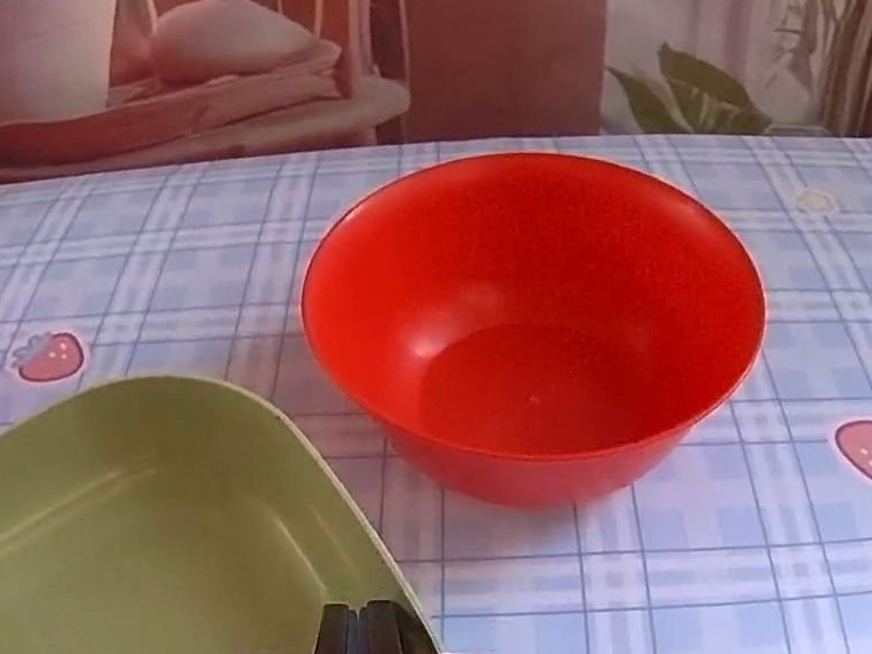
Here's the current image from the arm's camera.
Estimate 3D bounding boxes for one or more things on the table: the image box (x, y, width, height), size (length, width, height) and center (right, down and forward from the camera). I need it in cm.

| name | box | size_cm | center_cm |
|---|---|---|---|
| red bowl | [302, 152, 464, 355] | [11.5, 11.4, 5.0] | [2.8, 0.6, 23.6] |

